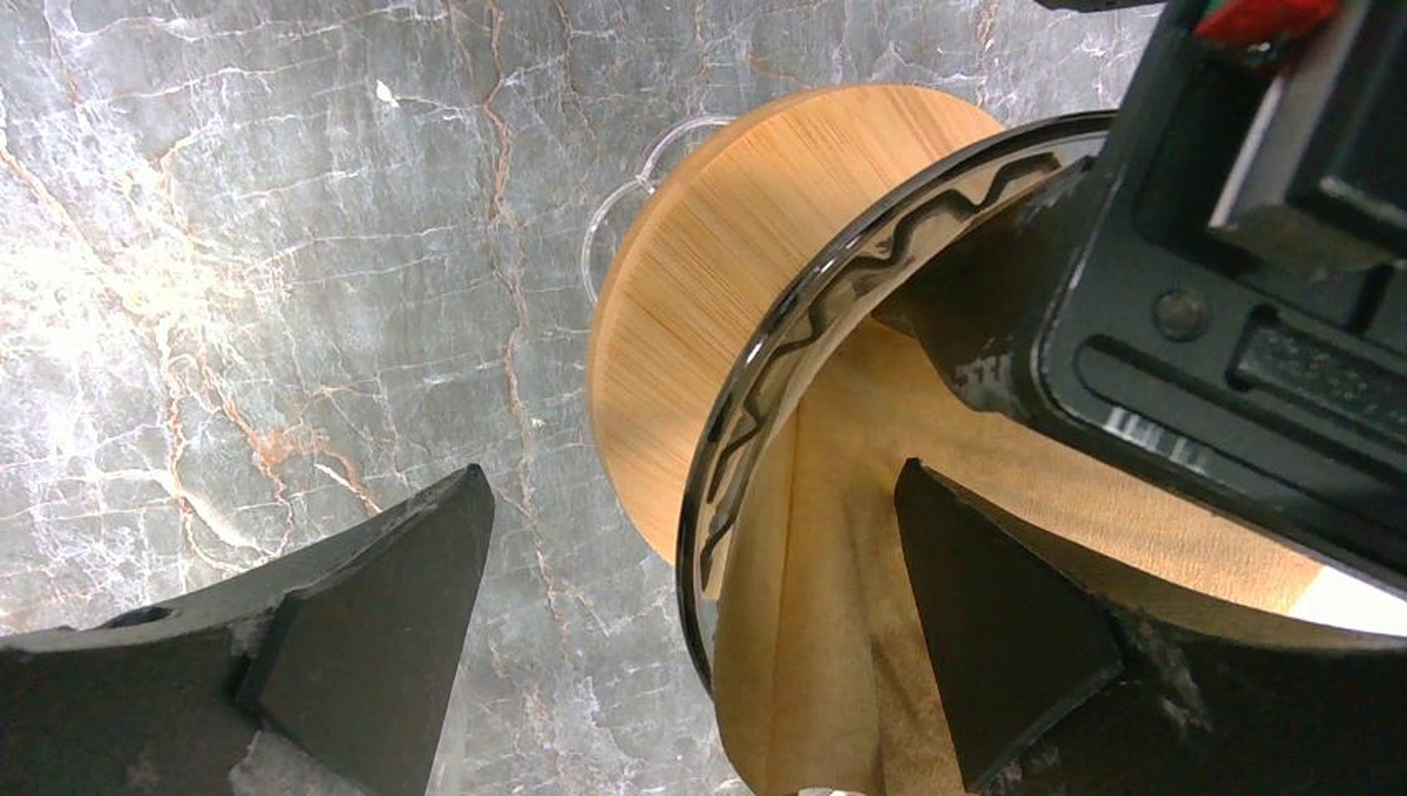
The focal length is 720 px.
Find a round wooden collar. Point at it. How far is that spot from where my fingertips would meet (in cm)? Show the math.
Where the fingertips would meet: pixel (692, 481), depth ≈ 15.0 cm
Round wooden collar: pixel (778, 181), depth ≈ 13.6 cm
Forward = object depth − fingertip depth = 13.6 − 15.0 = -1.4 cm
Right of the fingertips ≈ 1.7 cm
Down from the fingertips ≈ -5.8 cm
Total distance = √(forward² + right² + down²) = √((-1.4)² + 1.7² + (-5.8)²) = 6.2 cm
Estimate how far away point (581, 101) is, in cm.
20.5
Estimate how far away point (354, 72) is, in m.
0.180
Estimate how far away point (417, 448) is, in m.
0.225
